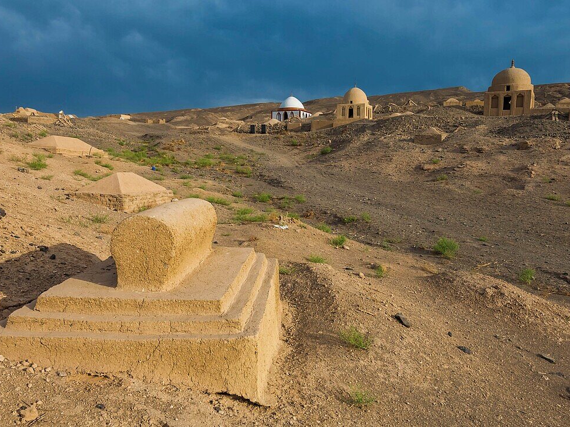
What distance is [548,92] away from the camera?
42.4m

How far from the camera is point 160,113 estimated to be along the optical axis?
2687 inches

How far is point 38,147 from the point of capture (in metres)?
12.7

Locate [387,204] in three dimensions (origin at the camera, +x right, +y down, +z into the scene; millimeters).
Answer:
(2947, -251, 11660)

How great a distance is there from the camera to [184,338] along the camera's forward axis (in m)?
2.69

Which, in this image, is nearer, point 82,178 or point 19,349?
point 19,349

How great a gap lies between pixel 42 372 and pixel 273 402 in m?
1.52

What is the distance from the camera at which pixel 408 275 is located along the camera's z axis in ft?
19.1

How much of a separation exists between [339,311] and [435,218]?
6.85 metres

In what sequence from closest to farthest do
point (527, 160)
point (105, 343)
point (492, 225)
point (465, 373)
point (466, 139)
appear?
1. point (105, 343)
2. point (465, 373)
3. point (492, 225)
4. point (527, 160)
5. point (466, 139)

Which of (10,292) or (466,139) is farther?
(466,139)

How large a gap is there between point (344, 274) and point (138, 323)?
2942 millimetres

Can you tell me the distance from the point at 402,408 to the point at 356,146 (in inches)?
727

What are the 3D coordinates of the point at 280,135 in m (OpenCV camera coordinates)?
(-0.27, -5.28, 27.86)

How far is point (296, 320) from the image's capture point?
4.16 m

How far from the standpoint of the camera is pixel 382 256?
6.90 meters

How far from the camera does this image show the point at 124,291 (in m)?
3.05

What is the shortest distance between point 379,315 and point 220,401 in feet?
6.65

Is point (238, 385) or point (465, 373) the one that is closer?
point (238, 385)

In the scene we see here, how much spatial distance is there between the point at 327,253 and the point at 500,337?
9.80 ft

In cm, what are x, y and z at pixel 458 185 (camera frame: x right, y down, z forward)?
(572, -92, 1334)

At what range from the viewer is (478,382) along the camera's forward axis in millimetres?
3366

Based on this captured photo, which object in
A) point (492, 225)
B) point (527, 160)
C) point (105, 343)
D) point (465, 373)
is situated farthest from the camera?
point (527, 160)
